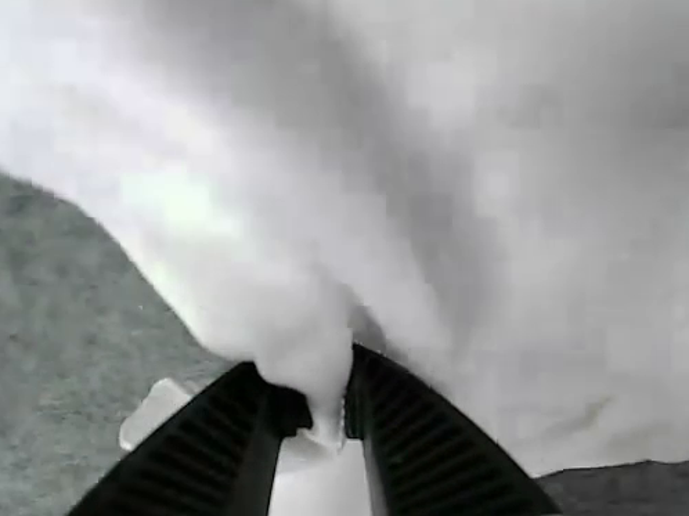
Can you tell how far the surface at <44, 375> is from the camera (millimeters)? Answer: 178 mm from the camera.
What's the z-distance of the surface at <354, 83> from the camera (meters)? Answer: That's 0.143 m.
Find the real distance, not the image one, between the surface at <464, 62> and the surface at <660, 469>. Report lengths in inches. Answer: They're about 5.7 in apart.
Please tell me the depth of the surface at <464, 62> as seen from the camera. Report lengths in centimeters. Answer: About 14.2 cm from the camera.
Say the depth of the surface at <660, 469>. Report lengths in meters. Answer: It's about 0.201 m away.
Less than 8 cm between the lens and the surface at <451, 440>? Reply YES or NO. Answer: NO
